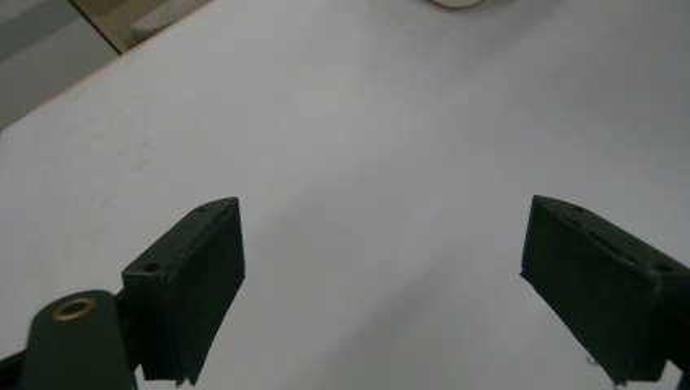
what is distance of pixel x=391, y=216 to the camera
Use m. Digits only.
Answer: 0.179
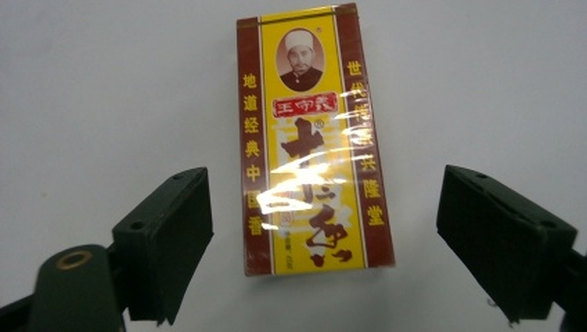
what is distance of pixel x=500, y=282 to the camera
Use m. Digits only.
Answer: 0.072
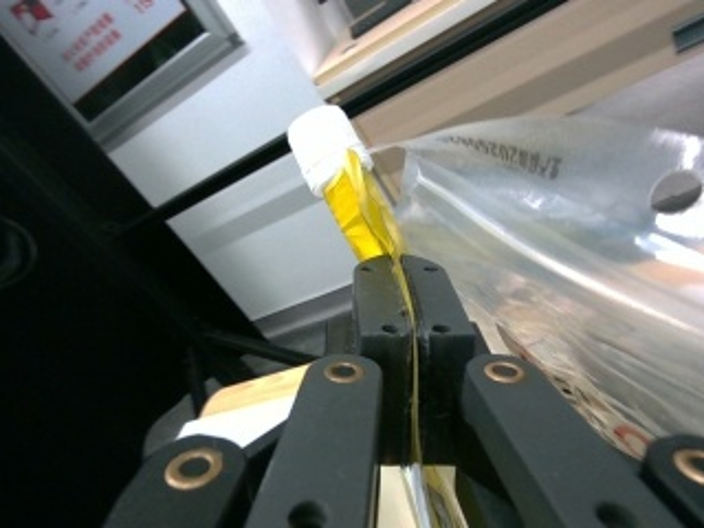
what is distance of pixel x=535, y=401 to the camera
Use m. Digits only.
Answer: 0.064
